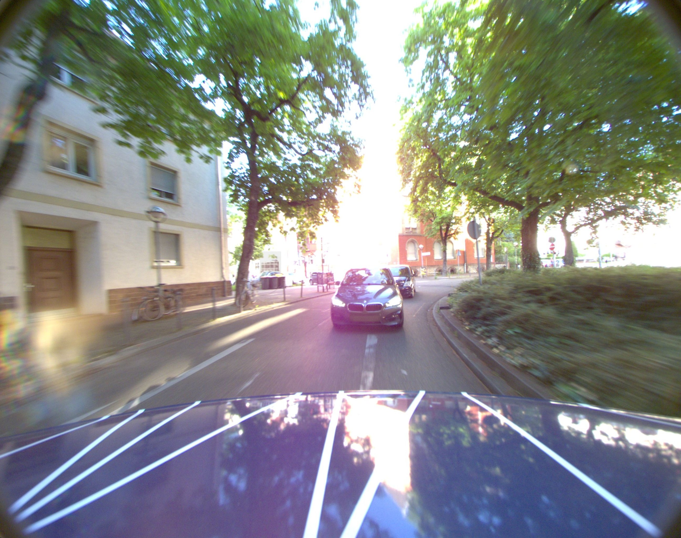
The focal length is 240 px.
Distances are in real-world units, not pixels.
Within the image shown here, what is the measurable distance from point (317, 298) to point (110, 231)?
915cm

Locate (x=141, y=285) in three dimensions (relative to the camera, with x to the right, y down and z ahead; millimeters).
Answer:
(-8343, 594, 9955)

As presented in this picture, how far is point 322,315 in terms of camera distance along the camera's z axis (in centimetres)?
863

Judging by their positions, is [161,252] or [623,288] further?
[161,252]

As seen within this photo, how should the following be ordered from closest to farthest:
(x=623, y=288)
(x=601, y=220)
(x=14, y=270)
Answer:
(x=623, y=288), (x=14, y=270), (x=601, y=220)

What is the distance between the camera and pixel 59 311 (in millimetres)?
8118

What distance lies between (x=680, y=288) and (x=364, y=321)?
5252 millimetres

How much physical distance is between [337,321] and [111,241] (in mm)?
9517

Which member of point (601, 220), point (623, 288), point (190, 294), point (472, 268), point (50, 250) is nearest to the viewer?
point (623, 288)

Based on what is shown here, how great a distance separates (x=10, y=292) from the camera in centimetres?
667

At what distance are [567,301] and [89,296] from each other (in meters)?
13.9

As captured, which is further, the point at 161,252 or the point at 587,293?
the point at 161,252

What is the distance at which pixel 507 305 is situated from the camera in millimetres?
4499

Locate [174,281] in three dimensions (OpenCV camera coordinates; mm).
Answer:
(-7851, 464, 11183)

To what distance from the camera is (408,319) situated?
740 cm

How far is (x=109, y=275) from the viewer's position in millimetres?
8878

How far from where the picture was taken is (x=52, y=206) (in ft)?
24.7

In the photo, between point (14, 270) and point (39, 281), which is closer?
point (14, 270)

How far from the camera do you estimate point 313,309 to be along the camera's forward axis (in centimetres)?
986

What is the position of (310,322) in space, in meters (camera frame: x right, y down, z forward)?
(-0.97, 1.57, 7.45)

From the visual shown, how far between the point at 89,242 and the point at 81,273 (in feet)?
3.68

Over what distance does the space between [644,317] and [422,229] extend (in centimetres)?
2727

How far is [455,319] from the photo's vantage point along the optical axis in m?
5.93
